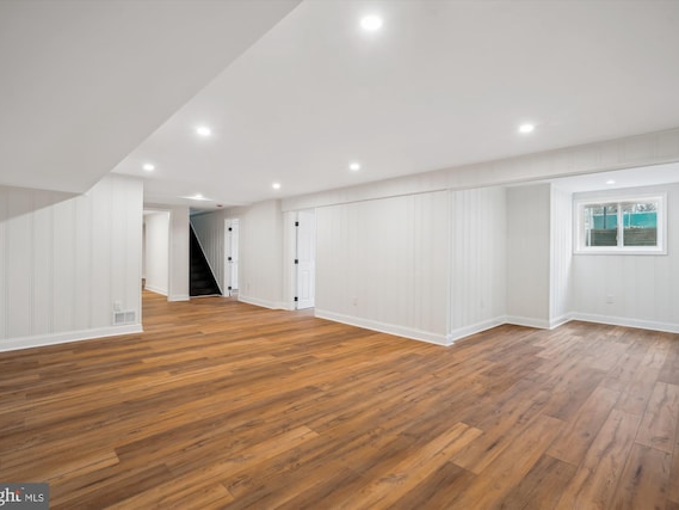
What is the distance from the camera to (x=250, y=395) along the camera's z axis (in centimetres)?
308

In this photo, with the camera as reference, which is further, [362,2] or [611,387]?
[611,387]

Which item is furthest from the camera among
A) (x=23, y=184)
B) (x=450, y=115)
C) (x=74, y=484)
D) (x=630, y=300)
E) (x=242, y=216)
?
(x=242, y=216)

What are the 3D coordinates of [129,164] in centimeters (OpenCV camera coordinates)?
(-277, -120, 450)

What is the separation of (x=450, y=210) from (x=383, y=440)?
335 cm

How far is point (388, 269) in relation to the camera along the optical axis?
218 inches

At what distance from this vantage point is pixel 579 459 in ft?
6.95

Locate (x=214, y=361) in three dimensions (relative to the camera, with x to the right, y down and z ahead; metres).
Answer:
(-1.50, 1.28, 4.06)

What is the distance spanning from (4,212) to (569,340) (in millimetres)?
8056

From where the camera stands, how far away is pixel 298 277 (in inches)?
310

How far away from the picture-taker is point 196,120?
2.94 metres

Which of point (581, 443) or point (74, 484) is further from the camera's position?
point (581, 443)

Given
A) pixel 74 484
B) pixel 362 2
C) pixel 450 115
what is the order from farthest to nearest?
pixel 450 115 > pixel 74 484 > pixel 362 2

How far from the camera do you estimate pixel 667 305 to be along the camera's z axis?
5.50m

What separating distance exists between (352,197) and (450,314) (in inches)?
105

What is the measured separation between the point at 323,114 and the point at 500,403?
294 centimetres

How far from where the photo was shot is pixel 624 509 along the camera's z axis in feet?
5.56

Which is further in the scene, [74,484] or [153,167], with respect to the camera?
[153,167]

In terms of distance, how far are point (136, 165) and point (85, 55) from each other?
359 cm

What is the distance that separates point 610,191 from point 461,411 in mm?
5917

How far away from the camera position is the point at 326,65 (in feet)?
6.65

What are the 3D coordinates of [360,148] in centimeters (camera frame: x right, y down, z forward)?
(25, -120, 377)

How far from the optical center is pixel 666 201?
5.58 metres
